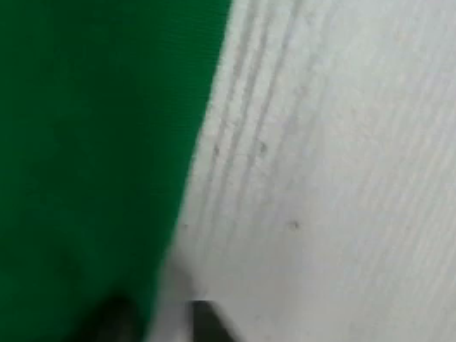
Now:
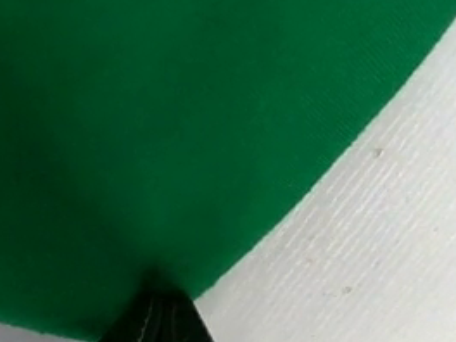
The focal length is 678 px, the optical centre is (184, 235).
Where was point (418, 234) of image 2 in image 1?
[387, 288]
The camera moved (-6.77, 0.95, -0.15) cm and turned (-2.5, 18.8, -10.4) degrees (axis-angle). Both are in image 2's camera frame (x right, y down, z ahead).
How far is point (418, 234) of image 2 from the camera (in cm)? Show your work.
Match in image 1: (387, 288)
Lens distortion: small
With the camera's turn undone = (387, 288) rotated by (2.5, -18.8, 10.4) degrees = (150, 271)
Parallax in x = 150 - 418 = -268 px
Pixels from centre = 150 - 184 = -34 px
Depth = (focal length * move right - pixels from centre * move ahead) / parallax = (678 * (-6.77) - (-34) * (-0.15)) / (-268) = (-4590.06 - 5.1) / (-268) = -4595.16 / (-268) = 17.1 cm
